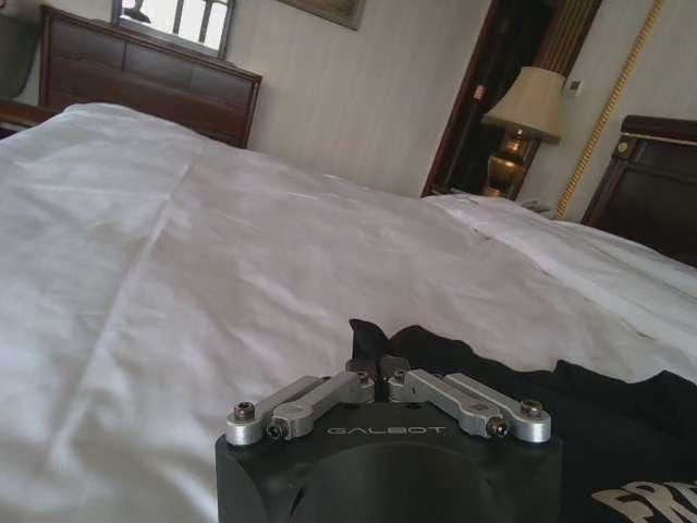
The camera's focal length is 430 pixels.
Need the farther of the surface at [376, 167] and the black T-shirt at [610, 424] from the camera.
the surface at [376, 167]
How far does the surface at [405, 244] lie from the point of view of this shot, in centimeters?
80.1 centimeters
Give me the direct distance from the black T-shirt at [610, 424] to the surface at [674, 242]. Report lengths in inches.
66.9 inches
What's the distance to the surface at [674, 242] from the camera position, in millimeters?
1709 millimeters
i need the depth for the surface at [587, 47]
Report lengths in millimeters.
2316 millimeters
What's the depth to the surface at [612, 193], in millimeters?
1977 millimeters
